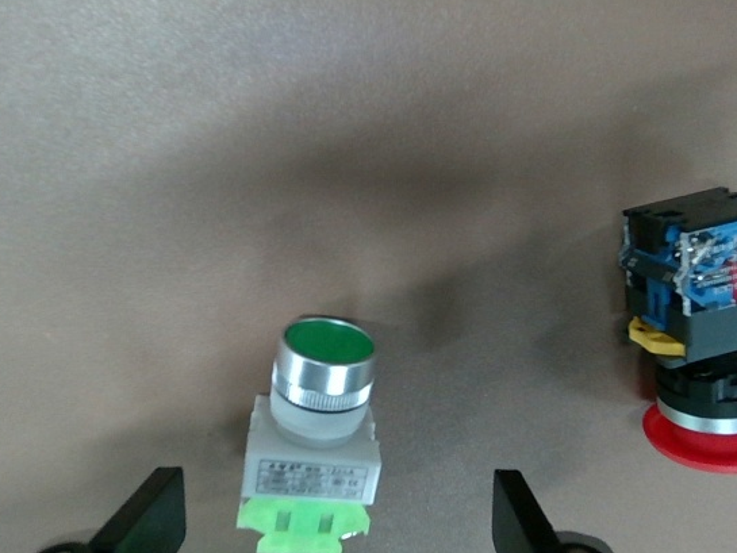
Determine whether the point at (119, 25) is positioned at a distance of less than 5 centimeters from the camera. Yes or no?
no
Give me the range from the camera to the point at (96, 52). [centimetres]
12.4 centimeters
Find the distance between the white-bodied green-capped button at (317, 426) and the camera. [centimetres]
13.6 centimeters
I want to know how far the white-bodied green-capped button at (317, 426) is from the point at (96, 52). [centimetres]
10.6 centimeters
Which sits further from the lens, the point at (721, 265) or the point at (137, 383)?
the point at (137, 383)
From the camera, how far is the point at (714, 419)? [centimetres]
14.4 centimeters
